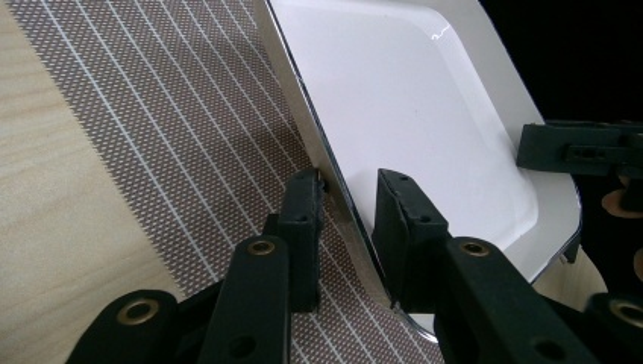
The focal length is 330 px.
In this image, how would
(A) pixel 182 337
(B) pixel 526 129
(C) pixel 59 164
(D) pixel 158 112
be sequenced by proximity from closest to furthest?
(A) pixel 182 337 → (C) pixel 59 164 → (D) pixel 158 112 → (B) pixel 526 129

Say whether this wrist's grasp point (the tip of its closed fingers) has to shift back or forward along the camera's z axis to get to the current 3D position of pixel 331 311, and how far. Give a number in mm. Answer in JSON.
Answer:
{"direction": "forward", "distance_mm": 33}

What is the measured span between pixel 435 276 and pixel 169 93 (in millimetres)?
140

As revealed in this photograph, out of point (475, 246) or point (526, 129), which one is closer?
point (475, 246)

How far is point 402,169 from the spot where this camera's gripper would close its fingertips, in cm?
4.6

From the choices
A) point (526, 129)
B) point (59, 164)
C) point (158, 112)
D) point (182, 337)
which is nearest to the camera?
point (182, 337)

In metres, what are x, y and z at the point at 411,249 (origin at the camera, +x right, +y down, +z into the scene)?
(0.020, 0.015, 0.072)

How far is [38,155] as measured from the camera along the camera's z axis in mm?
116

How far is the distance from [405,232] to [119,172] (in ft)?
0.366

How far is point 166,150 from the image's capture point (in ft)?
0.459

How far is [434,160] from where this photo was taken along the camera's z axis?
164 millimetres

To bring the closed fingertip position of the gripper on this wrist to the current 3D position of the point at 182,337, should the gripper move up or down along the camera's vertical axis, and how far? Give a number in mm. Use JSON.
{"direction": "down", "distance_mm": 22}

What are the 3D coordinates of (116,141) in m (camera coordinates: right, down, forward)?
(-0.082, -0.016, 0.131)

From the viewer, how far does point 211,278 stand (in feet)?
0.415

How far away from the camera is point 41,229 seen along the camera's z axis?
10.7 cm

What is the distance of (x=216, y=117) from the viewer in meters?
0.160

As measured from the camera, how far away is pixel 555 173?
0.605ft

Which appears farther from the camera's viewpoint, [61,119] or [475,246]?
[61,119]

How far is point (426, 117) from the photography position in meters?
0.169

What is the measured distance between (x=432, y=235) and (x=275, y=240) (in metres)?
0.034

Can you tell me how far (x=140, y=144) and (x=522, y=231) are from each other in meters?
0.195

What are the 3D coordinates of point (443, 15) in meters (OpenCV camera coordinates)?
(0.076, -0.101, 0.200)

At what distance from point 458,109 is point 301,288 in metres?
0.148

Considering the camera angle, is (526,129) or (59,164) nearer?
(59,164)

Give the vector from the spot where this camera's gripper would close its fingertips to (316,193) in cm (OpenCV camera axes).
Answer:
(-1.2, -0.3, -2.3)

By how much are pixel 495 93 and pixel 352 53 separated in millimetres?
95

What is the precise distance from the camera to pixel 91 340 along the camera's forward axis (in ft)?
0.162
